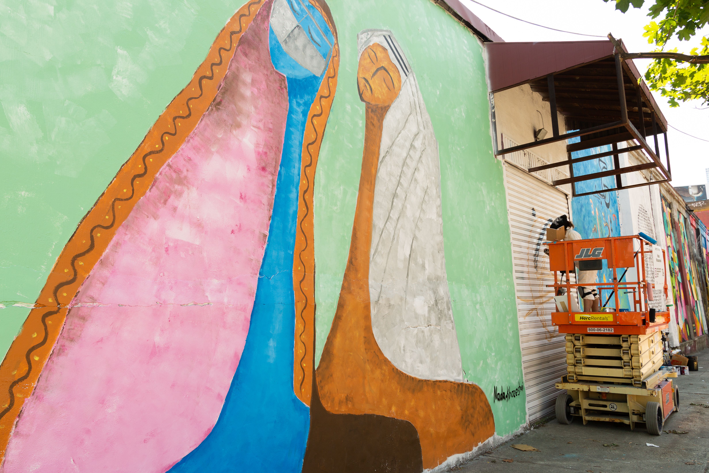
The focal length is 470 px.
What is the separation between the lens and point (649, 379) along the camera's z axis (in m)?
6.95

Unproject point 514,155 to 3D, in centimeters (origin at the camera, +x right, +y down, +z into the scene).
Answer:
(281, -141, 827)

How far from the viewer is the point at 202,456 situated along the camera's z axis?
3010 millimetres

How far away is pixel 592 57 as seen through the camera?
675 centimetres

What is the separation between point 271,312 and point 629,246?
6056 millimetres

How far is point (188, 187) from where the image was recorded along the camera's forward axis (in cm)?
316

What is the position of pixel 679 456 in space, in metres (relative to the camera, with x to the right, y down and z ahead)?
(3.92, 2.65, 5.68)

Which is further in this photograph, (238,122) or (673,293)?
(673,293)

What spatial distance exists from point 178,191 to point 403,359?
2.92 meters

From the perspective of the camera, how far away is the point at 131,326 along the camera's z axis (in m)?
2.76

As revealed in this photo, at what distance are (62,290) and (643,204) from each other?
60.0 feet

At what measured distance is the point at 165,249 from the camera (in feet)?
9.80

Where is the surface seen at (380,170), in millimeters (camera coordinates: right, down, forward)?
(278, -705, 5012)

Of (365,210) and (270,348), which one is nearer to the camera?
(270,348)

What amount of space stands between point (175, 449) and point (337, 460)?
1.57m

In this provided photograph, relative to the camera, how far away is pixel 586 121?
10781 mm

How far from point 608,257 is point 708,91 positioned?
4141 mm

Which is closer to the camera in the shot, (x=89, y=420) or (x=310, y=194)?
(x=89, y=420)

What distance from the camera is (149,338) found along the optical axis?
283cm

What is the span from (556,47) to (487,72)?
3.70 feet

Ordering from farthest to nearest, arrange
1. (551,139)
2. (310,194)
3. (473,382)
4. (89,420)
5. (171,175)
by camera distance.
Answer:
(551,139) > (473,382) > (310,194) > (171,175) > (89,420)

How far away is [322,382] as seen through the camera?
13.0 ft

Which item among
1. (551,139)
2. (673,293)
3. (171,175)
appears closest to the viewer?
(171,175)
